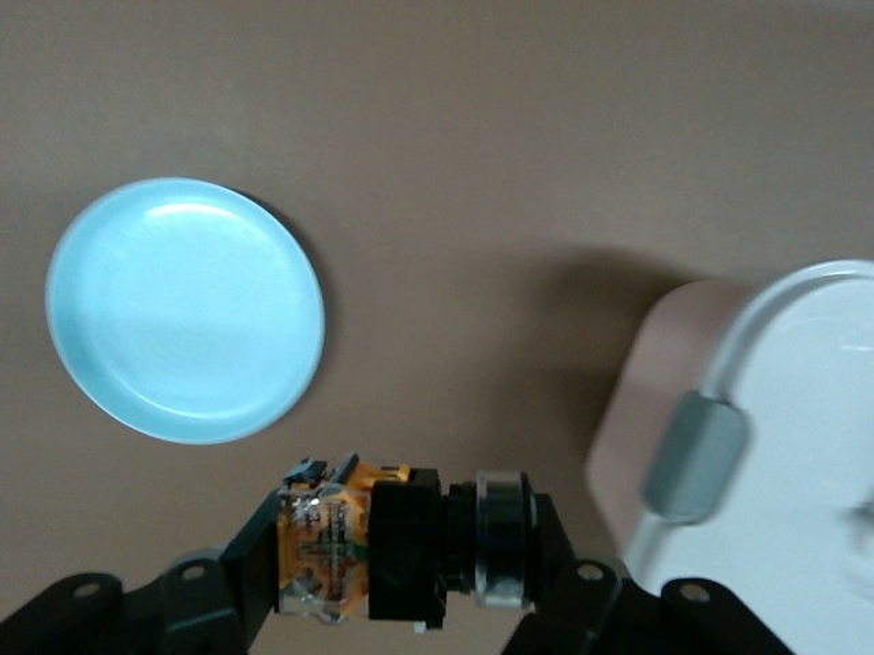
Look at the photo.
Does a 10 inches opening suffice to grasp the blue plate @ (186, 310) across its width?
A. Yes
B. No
A.
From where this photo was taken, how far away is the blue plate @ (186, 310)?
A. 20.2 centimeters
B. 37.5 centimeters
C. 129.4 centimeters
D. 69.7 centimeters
B.
